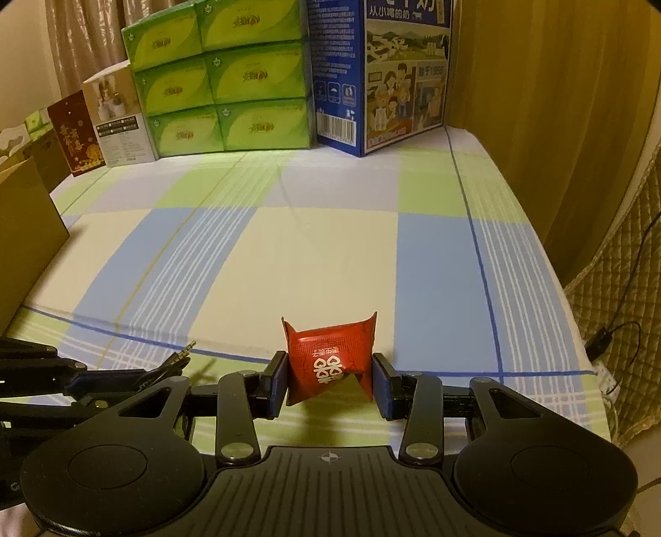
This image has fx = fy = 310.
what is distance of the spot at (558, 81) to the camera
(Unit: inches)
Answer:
15.0 in
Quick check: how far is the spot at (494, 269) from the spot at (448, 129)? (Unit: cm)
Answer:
34.3 cm
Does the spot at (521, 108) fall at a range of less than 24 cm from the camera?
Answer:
Nope
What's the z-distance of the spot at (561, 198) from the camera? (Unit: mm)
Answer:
552 mm
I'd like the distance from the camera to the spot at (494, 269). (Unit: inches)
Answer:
9.8 in
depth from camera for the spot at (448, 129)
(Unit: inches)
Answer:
19.1 in
